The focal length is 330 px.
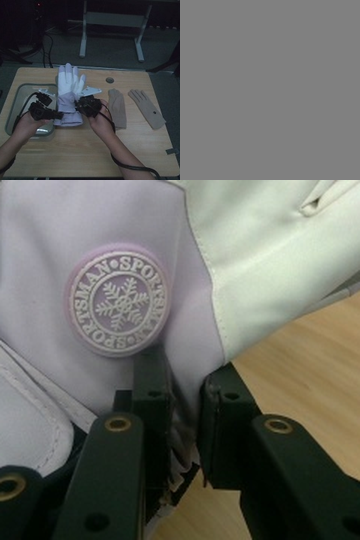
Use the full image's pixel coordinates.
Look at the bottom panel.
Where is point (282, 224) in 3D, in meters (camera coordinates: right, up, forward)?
(0.025, 0.034, 0.084)

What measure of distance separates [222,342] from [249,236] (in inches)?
1.08

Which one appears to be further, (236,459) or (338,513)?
(236,459)

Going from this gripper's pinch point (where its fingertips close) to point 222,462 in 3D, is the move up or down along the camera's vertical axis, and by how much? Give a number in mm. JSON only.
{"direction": "down", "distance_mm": 18}

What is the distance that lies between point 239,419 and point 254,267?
38mm

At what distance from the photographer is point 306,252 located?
0.084 meters

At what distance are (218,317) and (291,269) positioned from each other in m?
0.021

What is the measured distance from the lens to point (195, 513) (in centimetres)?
22.4

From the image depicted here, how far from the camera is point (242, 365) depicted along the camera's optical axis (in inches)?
11.90

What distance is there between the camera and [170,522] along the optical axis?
218 mm

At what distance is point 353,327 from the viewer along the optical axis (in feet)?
1.149

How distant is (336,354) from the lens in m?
0.326

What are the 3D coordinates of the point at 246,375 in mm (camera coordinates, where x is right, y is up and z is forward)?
(58, -14, 296)

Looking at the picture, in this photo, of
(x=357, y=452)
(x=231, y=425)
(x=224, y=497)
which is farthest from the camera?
(x=357, y=452)

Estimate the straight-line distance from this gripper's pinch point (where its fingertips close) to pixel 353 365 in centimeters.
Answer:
26.4

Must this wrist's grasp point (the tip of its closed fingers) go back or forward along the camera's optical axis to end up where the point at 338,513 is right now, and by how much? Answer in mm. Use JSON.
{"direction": "back", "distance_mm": 63}

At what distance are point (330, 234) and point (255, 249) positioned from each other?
0.060 feet

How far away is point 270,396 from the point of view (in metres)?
0.287

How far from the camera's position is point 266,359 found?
1.018 feet

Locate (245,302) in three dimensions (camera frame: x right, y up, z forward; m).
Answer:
(0.016, 0.014, 0.083)

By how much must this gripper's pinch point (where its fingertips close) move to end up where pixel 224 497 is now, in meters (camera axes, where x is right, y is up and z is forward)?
(0.033, -0.090, 0.120)

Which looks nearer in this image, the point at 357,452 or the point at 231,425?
the point at 231,425

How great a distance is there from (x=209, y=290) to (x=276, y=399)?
0.726 ft

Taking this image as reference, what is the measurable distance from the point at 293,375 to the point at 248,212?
0.241 m

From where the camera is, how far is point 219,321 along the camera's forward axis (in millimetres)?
83

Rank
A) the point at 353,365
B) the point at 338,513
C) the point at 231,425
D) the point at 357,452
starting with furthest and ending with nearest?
the point at 353,365
the point at 357,452
the point at 231,425
the point at 338,513

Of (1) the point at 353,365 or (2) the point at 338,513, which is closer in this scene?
(2) the point at 338,513
